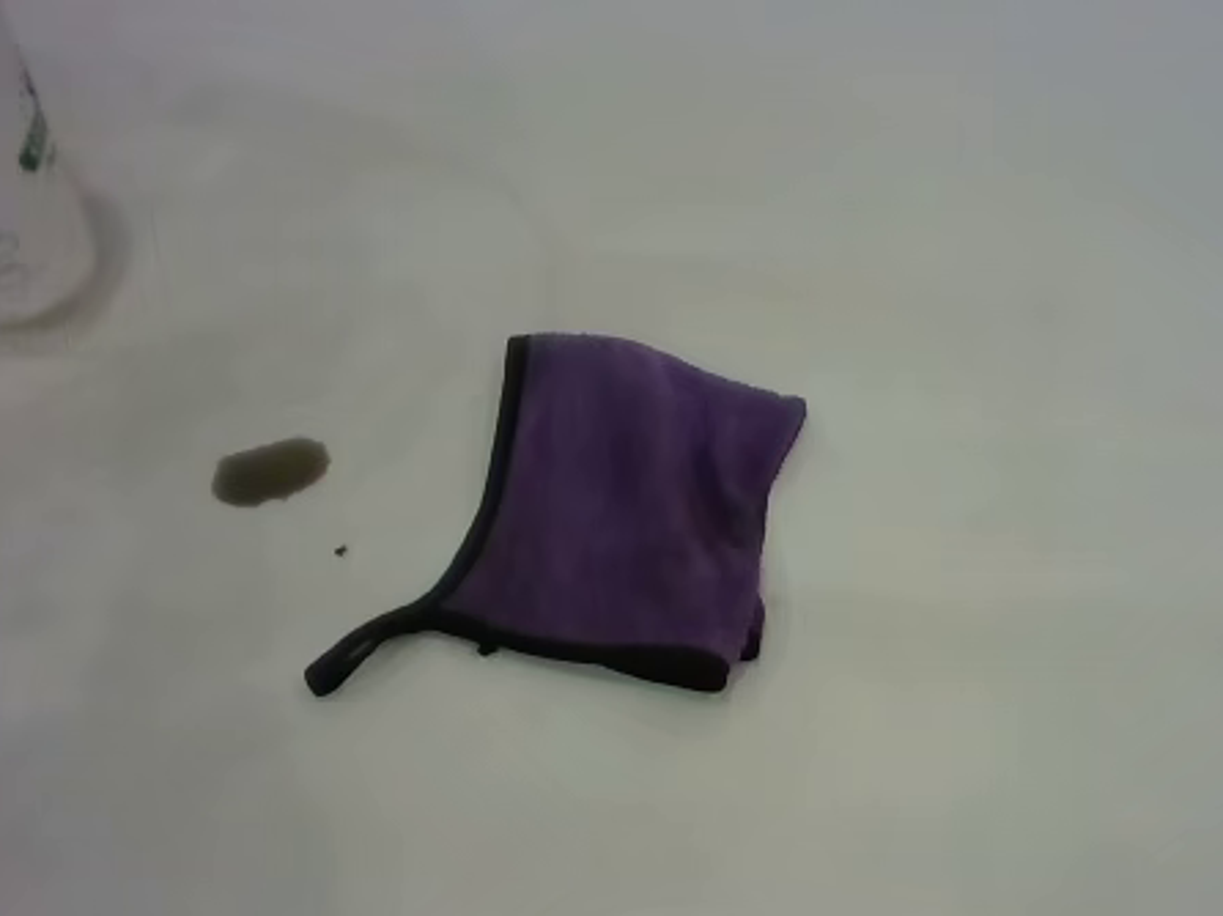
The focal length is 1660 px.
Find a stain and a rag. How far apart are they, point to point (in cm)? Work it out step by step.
Stain: at (270, 473), depth ≈ 59.4 cm
Rag: at (629, 508), depth ≈ 56.6 cm
Difference across the image ≈ 13.0 cm
Depth difference = 59.4 - 56.6 = 2.8 cm
Distance = √(difference across the image² + depth difference²) = √(13.0² + 2.8²) = 13.3 cm
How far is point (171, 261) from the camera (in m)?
0.649
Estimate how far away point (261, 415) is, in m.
0.608
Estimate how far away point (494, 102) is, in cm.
68.6
